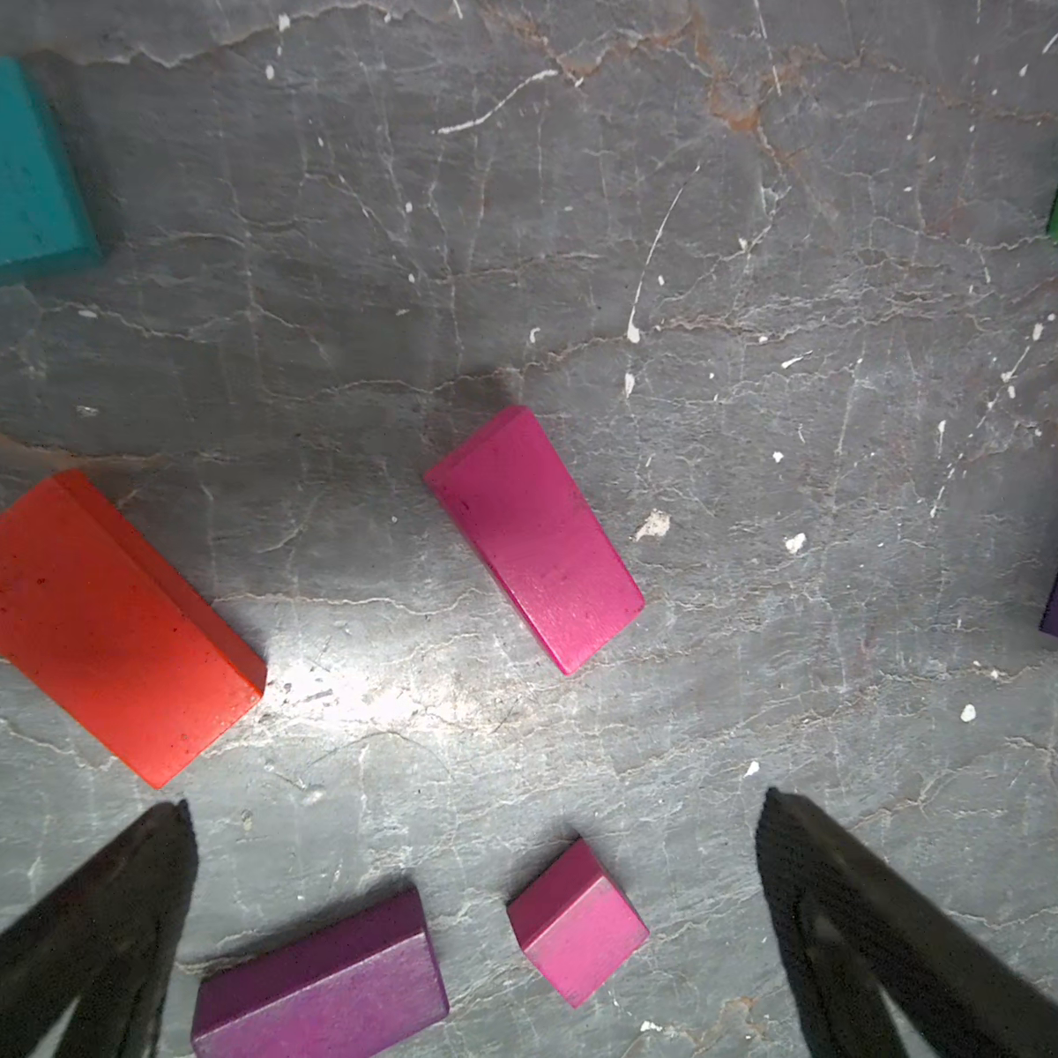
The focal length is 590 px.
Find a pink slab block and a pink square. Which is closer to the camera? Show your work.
Pink slab block: pixel (506, 490), depth ≈ 14.0 cm
Pink square: pixel (577, 923), depth ≈ 16.7 cm
Compare the depths: 14.0 < 16.7
Answer: pink slab block
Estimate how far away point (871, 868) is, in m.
0.075
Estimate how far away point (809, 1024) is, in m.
0.085
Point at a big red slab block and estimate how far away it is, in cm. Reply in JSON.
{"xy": [59, 582], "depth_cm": 11.6}
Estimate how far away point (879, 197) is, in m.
0.173
